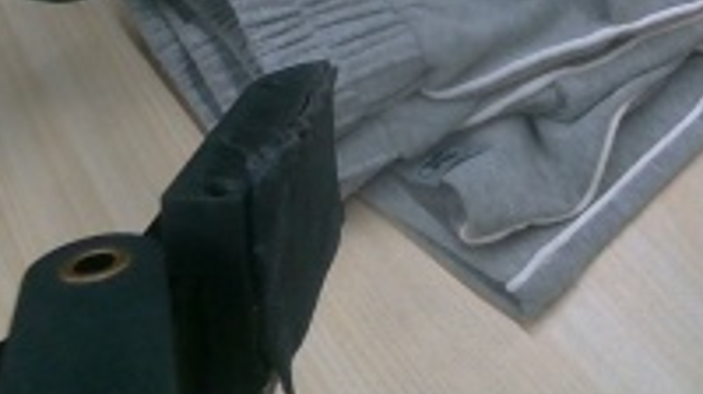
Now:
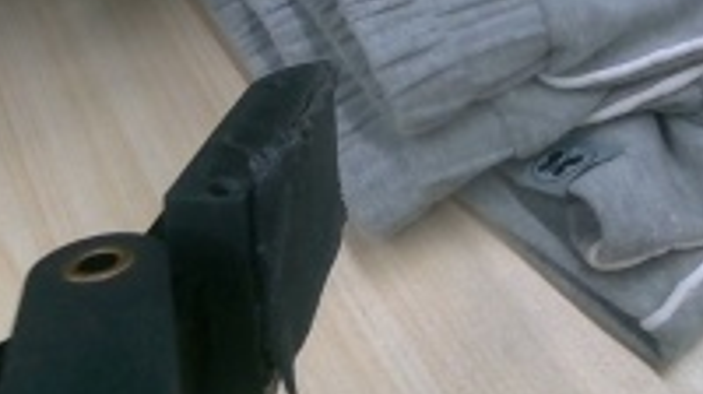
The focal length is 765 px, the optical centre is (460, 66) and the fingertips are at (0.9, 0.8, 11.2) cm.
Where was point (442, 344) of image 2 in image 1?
[347, 318]
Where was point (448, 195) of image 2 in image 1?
[351, 194]
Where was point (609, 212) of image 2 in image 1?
[472, 196]
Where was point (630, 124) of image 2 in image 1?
[501, 125]
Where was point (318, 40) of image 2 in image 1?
[238, 70]
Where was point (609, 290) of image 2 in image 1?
[481, 262]
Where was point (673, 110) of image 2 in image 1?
[536, 111]
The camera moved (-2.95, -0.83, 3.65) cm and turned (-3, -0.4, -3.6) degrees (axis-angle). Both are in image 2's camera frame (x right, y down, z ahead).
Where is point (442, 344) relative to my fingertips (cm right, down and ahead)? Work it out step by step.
Match in image 1: (347, 318)
Lens distortion: small
With the camera's turn undone = (347, 318) rotated by (3, 0.4, 3.6) degrees = (340, 267)
Parallax in x = 340 − 442 = -102 px
Pixels from centre = 340 − 460 = -120 px
Depth = (focal length × move right − pixels from centre × move ahead) / parallax = (765 × (-2.95) − (-120) × 3.65) / (-102) = (-2256.75 − (-438)) / (-102) = -1818.75 / (-102) = 17.8 cm
Right of the camera = (x − centre x) × depth / focal length = (442 − 460) × 17.8 / 765 = -0.4 cm
Down from the camera = (y − centre y) × depth / focal length = (344 − 66) × 17.8 / 765 = 6.5 cm
Offset = (right, down, depth) − fingertips = (-0.4, 6.5, 17.8) − (0.9, 0.8, 11.2) = (-1.3, 5.7, 6.6) cm
Would the fingertips close on that exact spot? no
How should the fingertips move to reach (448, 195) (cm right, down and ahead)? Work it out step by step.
Match in image 1: (351, 194)
Lens distortion: small
With the camera's turn undone = (351, 194) rotated by (3, 0.4, 3.6) degrees = (351, 146)
Parallax in x = 351 − 448 = -97 px
Pixels from centre = 351 − 460 = -109 px
Depth = (focal length × move right − pixels from centre × move ahead) / parallax = (765 × (-2.95) − (-109) × 3.65) / (-97) = (-2256.75 − (-397.85)) / (-97) = -1858.9 / (-97) = 19.2 cm
Right of the camera = (x − centre x) × depth / focal length = (448 − 460) × 19.2 / 765 = -0.3 cm
Down from the camera = (y − centre y) × depth / focal length = (195 − 66) × 19.2 / 765 = 3.2 cm
Offset = (right, down, depth) − fingertips = (-0.3, 3.2, 19.2) − (0.9, 0.8, 11.2) = (-1.2, 2.4, 8.0) cm
Would the fingertips close on that exact spot? no
